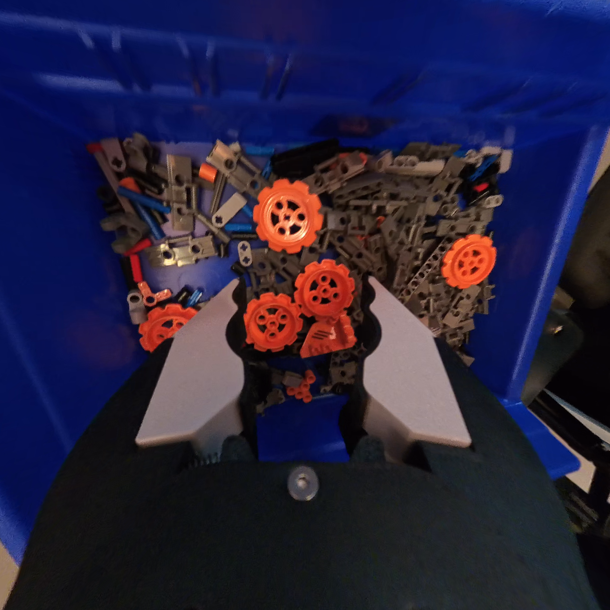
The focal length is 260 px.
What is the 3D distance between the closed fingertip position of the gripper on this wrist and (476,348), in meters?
0.179

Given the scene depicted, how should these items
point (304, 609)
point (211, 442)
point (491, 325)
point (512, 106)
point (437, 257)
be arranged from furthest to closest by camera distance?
point (491, 325) > point (437, 257) > point (512, 106) > point (211, 442) > point (304, 609)

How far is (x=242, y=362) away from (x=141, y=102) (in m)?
0.101

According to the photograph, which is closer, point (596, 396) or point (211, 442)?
point (211, 442)

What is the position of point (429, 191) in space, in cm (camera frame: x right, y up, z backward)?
(8.3, 7.7, -17.2)

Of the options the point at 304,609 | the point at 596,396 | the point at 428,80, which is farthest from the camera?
the point at 596,396

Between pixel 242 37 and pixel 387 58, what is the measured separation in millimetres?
44

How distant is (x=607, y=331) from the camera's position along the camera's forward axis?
0.250m

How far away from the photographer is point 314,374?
0.206 metres

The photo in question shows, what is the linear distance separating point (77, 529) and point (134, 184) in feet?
0.462

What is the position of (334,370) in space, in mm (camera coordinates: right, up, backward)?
(23, -50, -196)

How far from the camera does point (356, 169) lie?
0.481ft

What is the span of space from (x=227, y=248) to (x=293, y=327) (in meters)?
0.064

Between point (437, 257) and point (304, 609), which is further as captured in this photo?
point (437, 257)

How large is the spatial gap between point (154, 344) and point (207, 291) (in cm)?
4.5

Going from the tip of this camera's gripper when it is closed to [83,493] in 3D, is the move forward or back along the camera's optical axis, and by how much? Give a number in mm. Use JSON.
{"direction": "back", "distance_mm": 101}

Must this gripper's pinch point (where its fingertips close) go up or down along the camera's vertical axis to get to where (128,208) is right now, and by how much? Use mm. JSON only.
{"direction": "up", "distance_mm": 35}

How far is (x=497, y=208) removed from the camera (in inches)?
7.65

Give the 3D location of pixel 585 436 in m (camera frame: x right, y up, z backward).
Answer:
(0.327, -0.154, -0.299)

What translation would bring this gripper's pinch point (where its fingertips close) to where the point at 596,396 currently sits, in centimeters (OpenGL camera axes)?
(29.8, -10.8, -11.0)

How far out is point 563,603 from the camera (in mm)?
39

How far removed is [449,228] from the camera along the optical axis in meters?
0.186

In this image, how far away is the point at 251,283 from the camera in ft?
0.540

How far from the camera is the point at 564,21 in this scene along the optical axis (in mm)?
71

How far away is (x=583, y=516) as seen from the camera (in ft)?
1.136

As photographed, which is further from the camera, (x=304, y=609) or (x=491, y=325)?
(x=491, y=325)

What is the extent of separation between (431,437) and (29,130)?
0.165 m
